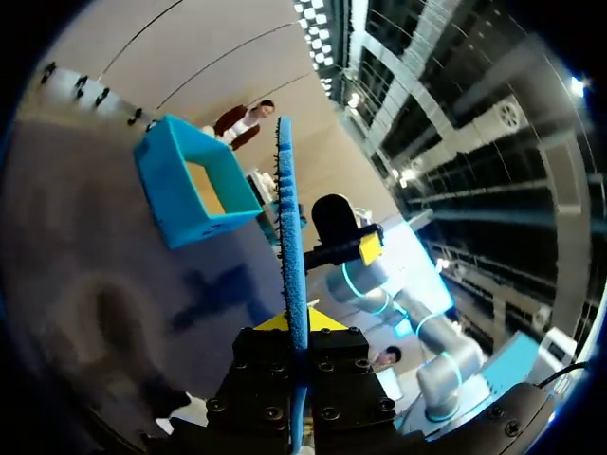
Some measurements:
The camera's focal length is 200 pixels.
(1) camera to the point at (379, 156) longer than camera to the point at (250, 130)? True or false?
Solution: True.
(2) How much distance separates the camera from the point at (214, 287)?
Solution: Maybe 47.5 cm.
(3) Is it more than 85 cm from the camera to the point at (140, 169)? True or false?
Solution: False.
